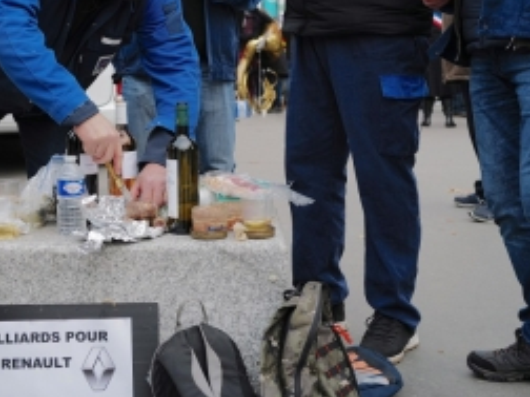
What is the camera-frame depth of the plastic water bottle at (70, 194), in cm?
301.4
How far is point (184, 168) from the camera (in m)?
3.068
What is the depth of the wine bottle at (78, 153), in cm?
349.6
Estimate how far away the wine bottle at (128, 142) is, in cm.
326.8
